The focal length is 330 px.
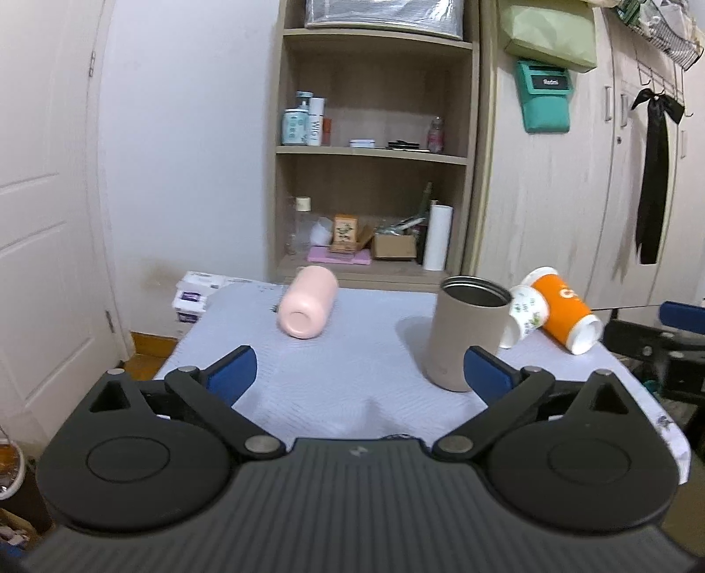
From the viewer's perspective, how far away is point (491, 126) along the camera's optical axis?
2.105ft

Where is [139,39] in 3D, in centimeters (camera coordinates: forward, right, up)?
(83.0, -85.7, 91.5)

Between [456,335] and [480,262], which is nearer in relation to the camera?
[456,335]

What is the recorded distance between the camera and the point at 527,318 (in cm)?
37.3

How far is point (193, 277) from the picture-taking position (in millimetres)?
970

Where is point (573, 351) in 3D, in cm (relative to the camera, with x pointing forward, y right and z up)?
(36.5, 29.4, -11.0)

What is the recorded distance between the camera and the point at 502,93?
604 millimetres

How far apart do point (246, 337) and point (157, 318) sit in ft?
3.903

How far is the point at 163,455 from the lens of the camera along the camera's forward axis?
4.9 cm

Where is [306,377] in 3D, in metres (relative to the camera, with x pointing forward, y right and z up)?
(0.320, -0.051, -0.108)

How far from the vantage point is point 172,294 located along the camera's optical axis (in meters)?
1.233

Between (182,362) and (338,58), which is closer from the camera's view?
(182,362)

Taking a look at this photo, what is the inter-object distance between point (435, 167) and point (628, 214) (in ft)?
2.055

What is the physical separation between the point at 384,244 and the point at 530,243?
1.293 feet

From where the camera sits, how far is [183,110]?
970mm

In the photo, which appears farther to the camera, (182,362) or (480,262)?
(480,262)

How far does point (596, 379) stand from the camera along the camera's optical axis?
7.6cm

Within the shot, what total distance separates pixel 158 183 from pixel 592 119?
143.5 centimetres

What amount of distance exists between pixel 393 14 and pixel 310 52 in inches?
11.06

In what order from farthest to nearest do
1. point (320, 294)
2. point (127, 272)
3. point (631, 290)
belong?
point (127, 272) → point (631, 290) → point (320, 294)

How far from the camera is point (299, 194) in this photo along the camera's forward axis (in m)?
1.009

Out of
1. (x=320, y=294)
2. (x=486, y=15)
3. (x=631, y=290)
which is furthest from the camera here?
(x=631, y=290)

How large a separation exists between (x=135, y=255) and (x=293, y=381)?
1233 mm
